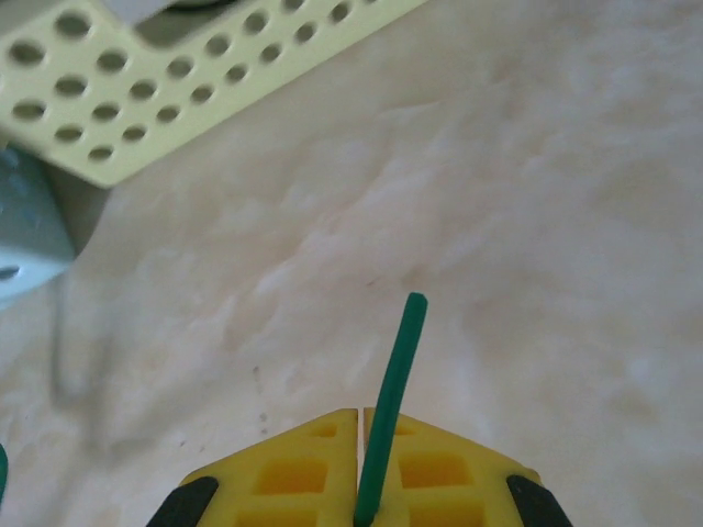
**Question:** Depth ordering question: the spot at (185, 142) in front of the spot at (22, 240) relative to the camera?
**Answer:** no

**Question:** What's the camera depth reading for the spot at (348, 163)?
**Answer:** 168 mm

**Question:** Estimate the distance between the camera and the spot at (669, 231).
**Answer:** 144 mm

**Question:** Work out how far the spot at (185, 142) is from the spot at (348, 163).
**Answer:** 69 mm

